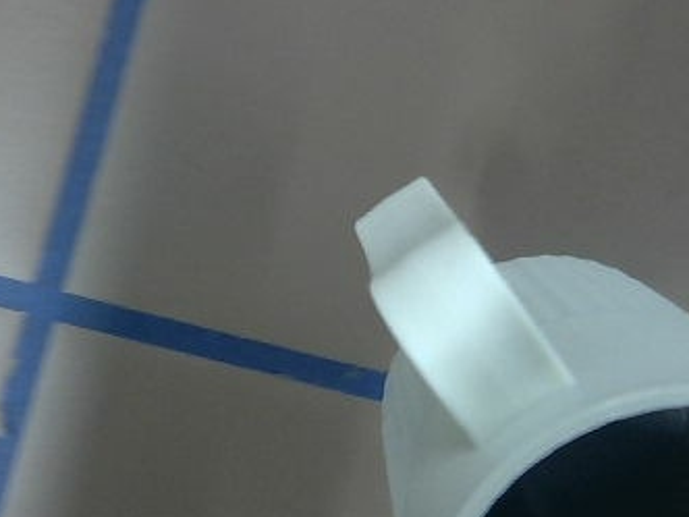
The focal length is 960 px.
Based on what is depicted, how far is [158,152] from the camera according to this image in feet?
0.97

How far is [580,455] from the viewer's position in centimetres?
23.9

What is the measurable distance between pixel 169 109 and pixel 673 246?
168 mm

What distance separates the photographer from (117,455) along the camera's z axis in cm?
31.1

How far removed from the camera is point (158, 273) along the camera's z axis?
303 mm

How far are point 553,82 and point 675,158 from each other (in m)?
0.05

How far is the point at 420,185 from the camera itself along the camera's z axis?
19.7 cm

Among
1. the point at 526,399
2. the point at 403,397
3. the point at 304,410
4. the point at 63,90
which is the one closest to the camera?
the point at 526,399

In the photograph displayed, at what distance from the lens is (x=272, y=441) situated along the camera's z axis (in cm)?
31.5

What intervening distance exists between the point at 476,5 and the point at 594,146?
5.9cm

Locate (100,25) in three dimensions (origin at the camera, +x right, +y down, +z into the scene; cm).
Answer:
(-7.3, -7.0, 28.9)

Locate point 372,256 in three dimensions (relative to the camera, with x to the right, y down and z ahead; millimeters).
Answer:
(5, 0, 170)

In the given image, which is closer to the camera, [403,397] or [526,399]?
[526,399]

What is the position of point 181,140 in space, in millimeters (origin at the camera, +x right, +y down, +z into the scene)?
(-50, -37, 297)

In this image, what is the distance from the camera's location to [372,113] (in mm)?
300

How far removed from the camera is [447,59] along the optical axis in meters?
0.30

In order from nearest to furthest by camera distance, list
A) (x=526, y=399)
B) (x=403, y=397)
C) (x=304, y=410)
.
(x=526, y=399), (x=403, y=397), (x=304, y=410)

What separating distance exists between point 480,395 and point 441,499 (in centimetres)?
1.8

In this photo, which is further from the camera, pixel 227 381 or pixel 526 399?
pixel 227 381

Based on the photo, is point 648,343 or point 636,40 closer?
point 648,343

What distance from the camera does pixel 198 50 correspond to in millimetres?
293

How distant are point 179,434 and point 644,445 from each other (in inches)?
5.91

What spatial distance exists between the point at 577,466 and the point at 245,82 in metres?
0.15
